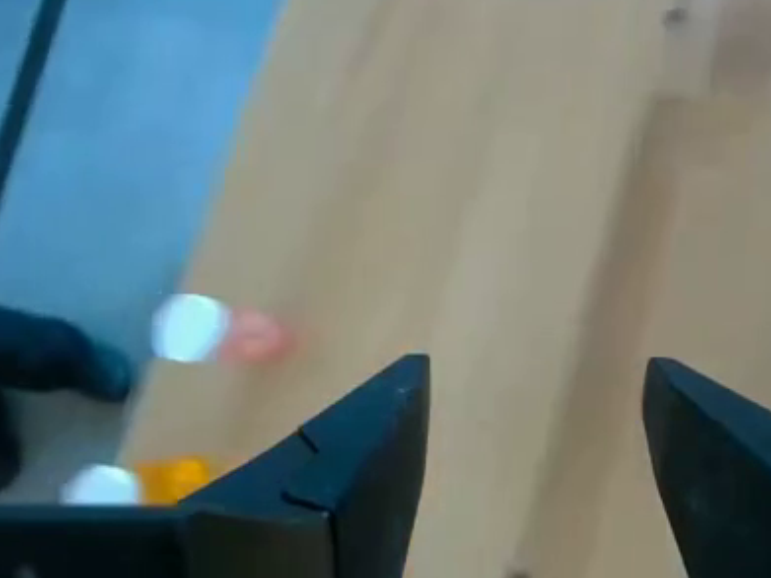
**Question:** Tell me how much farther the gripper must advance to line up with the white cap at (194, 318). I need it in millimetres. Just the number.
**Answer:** 129

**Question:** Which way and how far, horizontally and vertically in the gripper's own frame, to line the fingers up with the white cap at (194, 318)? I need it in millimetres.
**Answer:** 122 left, 44 down

